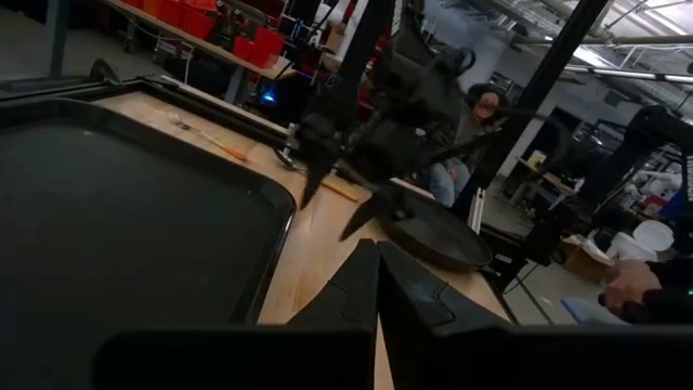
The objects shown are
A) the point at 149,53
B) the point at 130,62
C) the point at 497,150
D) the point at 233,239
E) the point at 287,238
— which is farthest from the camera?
the point at 149,53

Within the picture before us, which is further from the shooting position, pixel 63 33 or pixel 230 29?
pixel 63 33

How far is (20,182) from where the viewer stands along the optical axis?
341mm

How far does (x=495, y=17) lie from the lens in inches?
194.90

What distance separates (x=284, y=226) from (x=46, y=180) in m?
0.257

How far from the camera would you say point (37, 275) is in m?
0.263

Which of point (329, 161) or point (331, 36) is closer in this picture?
point (329, 161)

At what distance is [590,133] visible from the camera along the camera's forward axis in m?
4.930

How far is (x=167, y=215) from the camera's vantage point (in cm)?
39.6

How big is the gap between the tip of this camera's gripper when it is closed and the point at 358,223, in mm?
328

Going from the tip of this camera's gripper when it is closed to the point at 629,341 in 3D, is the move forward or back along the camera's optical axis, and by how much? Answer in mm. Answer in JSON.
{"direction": "back", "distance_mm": 74}

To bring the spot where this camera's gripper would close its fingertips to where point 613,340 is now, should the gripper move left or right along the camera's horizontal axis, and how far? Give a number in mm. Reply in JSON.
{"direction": "right", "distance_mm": 17}

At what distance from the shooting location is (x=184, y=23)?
2.103 meters

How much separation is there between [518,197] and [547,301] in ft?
5.668

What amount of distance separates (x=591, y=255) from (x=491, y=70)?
111.32 inches

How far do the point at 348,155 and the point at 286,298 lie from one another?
7.20 inches

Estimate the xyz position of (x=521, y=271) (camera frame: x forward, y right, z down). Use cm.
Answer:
(89.9, 44.5, 18.9)

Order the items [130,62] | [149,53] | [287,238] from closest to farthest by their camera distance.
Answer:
[287,238] → [130,62] → [149,53]

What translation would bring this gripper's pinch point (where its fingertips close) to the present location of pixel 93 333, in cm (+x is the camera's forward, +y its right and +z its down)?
(13.4, -18.9, 7.6)

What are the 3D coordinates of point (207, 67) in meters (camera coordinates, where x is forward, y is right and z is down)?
(2.904, -1.179, -1.086)

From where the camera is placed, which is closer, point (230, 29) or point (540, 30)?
point (230, 29)

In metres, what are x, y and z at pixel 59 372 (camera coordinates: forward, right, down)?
(0.214, -0.179, 0.107)

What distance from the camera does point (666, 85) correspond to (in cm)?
449.9

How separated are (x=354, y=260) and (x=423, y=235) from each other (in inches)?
25.09

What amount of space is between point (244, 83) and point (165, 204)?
2.477m

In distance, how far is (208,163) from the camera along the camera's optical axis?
52.0 centimetres

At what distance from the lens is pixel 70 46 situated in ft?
10.500
